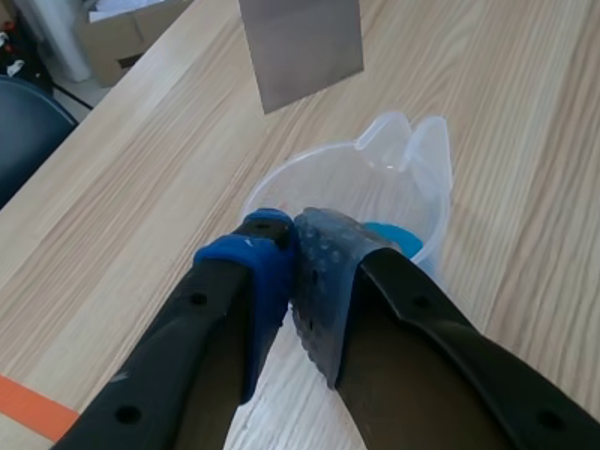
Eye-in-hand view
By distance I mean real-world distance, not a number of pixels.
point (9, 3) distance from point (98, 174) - 2012mm
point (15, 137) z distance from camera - 535mm
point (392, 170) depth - 292mm
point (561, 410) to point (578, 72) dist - 411mm
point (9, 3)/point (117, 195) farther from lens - point (9, 3)
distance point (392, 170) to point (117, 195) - 249mm
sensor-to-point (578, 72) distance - 425mm
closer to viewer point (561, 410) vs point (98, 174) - point (561, 410)
